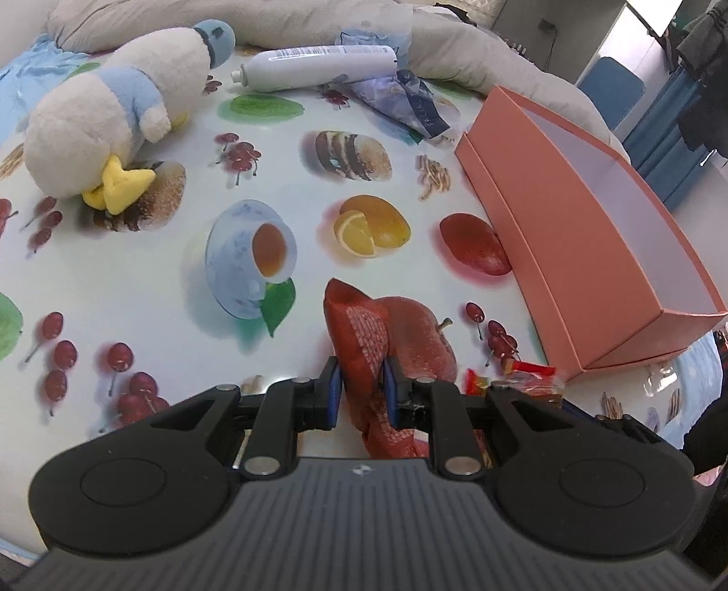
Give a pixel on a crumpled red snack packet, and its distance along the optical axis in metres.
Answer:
(364, 345), 0.140 metres

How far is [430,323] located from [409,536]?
0.214 m

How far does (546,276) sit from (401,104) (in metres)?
0.290

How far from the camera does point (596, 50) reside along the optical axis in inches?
46.20

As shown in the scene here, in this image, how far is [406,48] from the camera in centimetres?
47.0

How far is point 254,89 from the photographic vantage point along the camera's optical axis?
0.377 m

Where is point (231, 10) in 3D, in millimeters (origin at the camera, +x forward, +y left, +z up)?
(398, 223, 464)

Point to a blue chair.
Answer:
(610, 95)

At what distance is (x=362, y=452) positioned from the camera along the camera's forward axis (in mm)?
176

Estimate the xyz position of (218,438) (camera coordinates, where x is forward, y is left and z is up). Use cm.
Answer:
(7.2, 3.6, -3.8)

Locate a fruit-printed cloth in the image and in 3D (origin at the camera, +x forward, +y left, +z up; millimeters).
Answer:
(159, 282), at (202, 139, 2)

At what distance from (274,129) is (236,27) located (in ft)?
1.004

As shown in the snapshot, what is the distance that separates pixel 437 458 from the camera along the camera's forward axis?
0.206ft

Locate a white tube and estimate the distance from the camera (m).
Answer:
[318, 65], 0.376 m

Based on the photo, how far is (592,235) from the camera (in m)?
0.228

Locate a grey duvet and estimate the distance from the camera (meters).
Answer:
(282, 22), 0.445 meters

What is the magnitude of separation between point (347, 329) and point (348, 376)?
20 millimetres

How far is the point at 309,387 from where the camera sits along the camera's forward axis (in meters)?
0.104

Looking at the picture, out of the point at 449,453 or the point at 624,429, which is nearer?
the point at 449,453

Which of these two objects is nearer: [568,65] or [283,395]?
[283,395]

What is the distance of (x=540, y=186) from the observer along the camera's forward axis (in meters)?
0.287

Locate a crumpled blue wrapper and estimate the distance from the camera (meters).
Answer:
(404,105), 0.406 meters

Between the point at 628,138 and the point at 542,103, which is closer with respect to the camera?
the point at 542,103
